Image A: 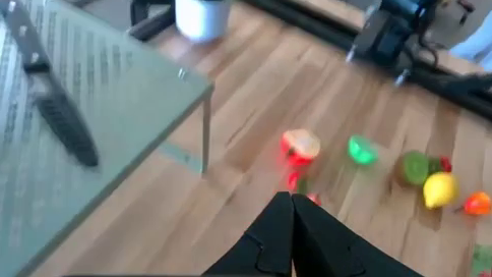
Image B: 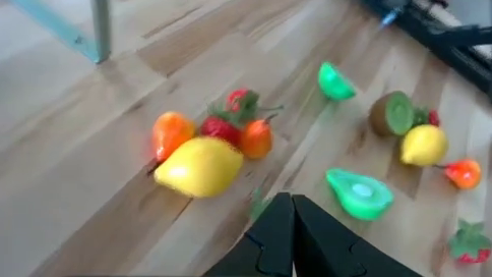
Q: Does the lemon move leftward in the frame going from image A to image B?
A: Yes
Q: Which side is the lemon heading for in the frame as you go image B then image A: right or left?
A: Right
